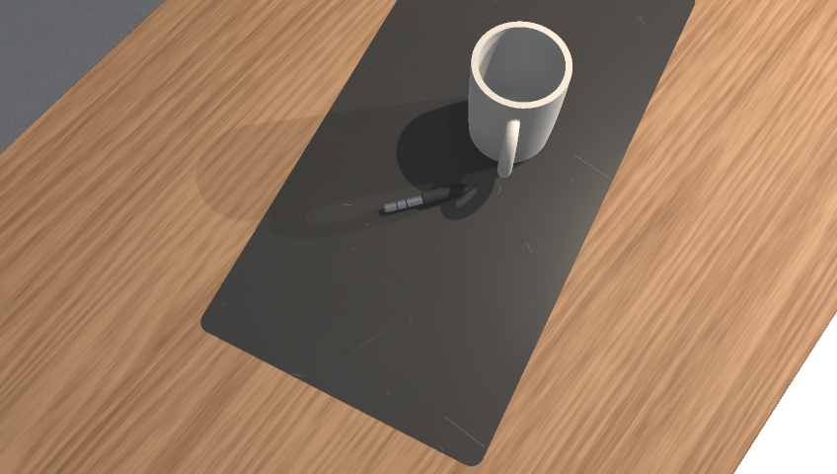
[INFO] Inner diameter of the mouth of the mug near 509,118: 0.06m
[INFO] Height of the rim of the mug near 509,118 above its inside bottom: 0.09m
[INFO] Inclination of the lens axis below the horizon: 69°
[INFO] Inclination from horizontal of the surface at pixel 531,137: 88°
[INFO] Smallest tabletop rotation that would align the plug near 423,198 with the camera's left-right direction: 15°
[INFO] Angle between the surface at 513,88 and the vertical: 4°
